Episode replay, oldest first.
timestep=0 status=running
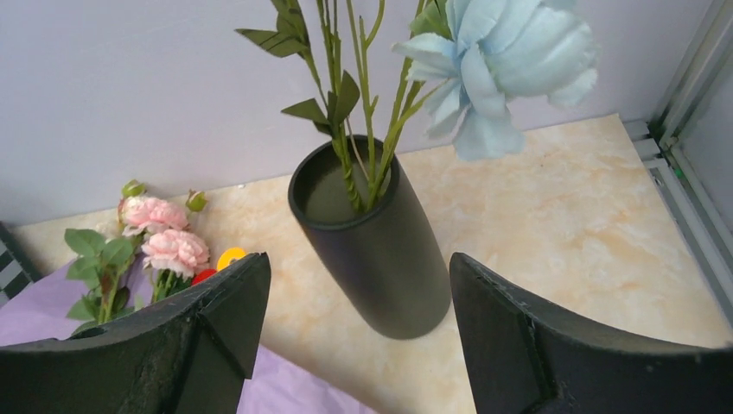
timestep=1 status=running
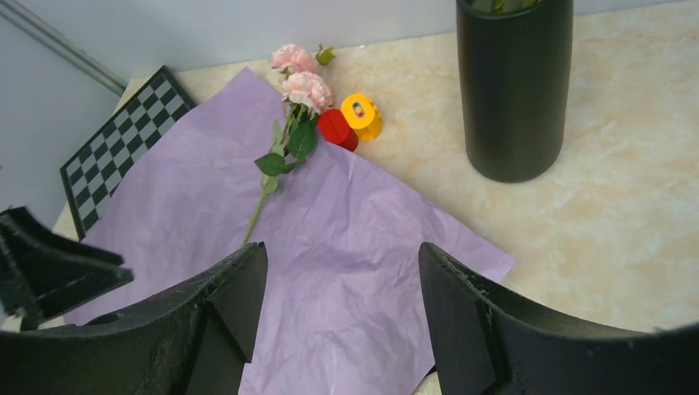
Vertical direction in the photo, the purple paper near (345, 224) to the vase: up.
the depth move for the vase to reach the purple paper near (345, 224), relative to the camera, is farther
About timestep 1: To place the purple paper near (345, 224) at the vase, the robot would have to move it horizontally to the right in the image.
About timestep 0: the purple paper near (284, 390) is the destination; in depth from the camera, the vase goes farther
